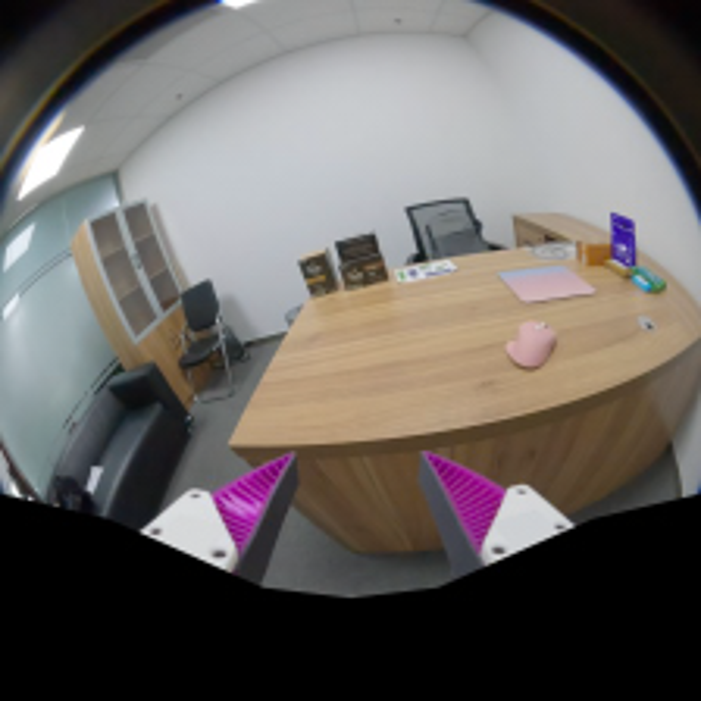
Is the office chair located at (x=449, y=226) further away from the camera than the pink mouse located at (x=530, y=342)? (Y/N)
Y.
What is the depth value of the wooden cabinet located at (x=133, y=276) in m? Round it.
1.6
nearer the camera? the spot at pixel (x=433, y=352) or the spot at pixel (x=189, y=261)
spot at pixel (x=433, y=352)
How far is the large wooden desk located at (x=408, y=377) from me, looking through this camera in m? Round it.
0.5
